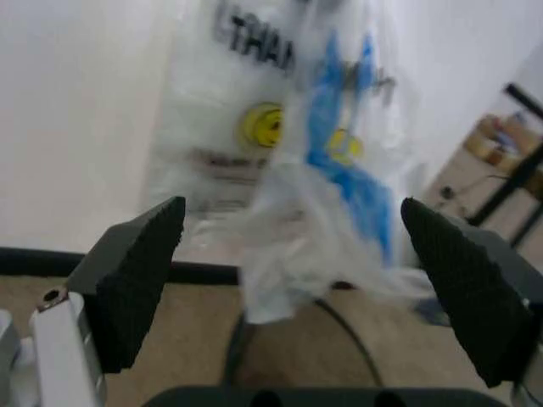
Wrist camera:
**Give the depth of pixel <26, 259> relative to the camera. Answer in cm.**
Around 47.8 centimetres.

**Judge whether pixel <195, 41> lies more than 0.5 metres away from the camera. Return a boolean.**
False

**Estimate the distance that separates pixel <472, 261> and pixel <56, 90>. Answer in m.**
That's roughly 0.451 metres.

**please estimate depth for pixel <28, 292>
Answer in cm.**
Approximately 48.1 centimetres.

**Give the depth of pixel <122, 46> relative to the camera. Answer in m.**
Depth: 0.348 metres.

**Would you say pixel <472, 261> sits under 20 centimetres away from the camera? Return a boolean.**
True

